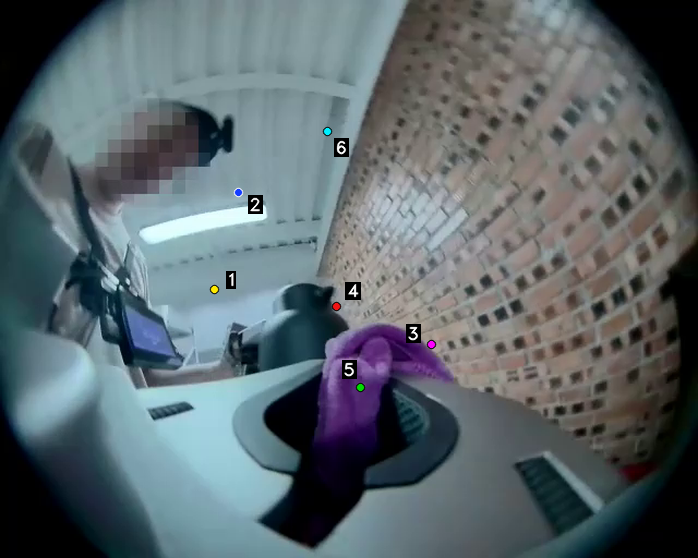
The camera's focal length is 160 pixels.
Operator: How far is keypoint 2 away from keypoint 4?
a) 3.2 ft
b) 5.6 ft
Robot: b
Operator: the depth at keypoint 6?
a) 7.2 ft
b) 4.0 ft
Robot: b
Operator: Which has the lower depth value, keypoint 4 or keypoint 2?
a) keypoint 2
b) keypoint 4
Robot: a
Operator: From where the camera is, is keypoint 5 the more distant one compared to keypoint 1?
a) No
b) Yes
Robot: a
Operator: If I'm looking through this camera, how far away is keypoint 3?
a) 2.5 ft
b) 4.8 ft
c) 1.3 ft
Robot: a
